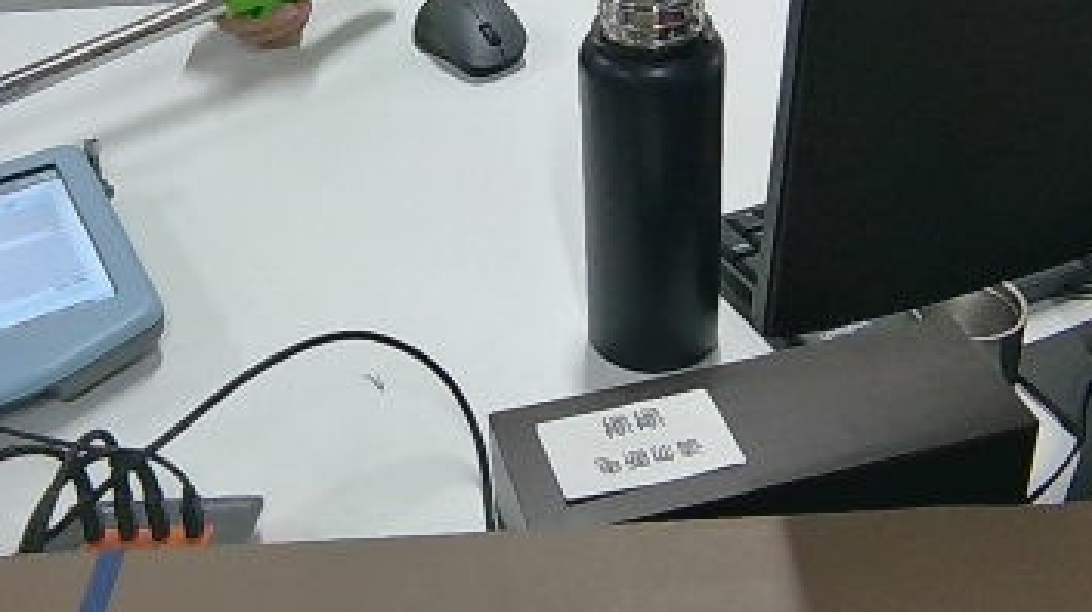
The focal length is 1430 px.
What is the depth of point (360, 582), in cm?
51.3
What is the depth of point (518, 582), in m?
0.509
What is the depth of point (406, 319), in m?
0.804
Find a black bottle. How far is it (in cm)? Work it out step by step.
Position in the image: (654, 60)
Opposite edges: (583, 153), (719, 153)
Size in the image = 719 - 583 = 136 px
True size ≈ 6.6 cm
Distance = focal length * true size / size in the image = 1430 * 6.6 / 136 = 69.4 cm
